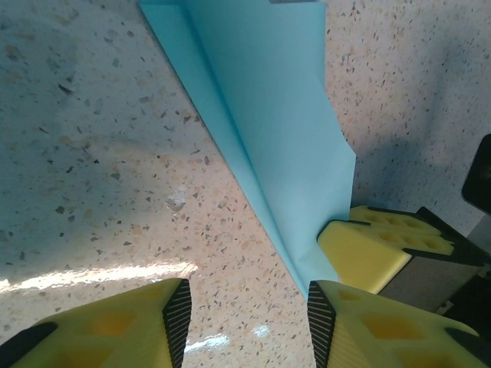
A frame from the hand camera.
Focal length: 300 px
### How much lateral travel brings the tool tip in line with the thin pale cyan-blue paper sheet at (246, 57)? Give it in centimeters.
0.2 cm to the left.

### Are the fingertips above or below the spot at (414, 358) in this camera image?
Above.

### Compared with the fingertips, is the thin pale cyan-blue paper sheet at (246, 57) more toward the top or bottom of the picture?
Top.

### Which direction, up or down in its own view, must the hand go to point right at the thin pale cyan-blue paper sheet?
Up.

